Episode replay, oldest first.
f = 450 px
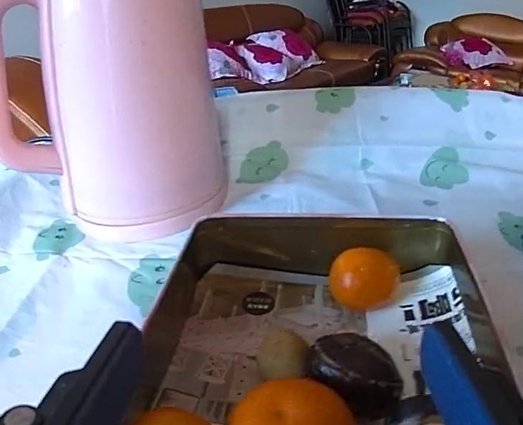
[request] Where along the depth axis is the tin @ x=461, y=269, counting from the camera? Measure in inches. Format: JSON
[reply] {"value_in": 8.3}
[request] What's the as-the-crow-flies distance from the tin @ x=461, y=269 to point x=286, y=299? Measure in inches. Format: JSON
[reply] {"value_in": 4.0}
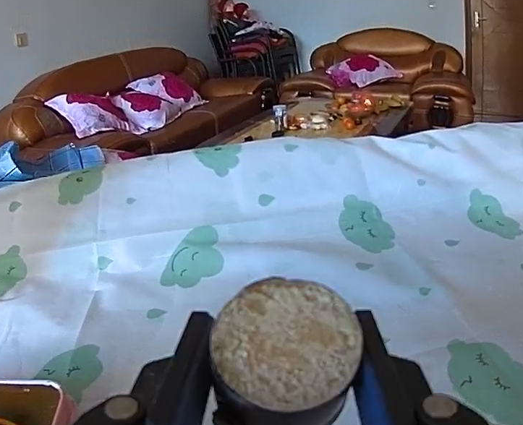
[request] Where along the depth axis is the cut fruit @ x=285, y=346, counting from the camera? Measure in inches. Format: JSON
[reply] {"value_in": 3.7}
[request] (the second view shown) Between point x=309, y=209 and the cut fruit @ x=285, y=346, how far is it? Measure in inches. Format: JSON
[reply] {"value_in": 11.4}
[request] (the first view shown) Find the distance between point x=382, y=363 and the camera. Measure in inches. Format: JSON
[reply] {"value_in": 6.7}
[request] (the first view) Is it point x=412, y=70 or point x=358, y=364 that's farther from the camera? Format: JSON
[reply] {"value": "point x=412, y=70"}
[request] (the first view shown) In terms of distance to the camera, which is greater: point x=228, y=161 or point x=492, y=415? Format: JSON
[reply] {"value": "point x=228, y=161"}
